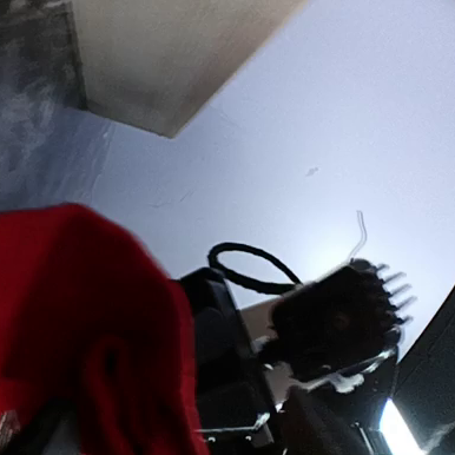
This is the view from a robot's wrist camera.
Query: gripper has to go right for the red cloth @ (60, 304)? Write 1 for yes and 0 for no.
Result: 0
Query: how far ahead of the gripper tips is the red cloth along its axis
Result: 0.7 cm.
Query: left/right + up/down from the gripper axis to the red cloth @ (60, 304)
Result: 2.6 cm left, then 2.8 cm up.
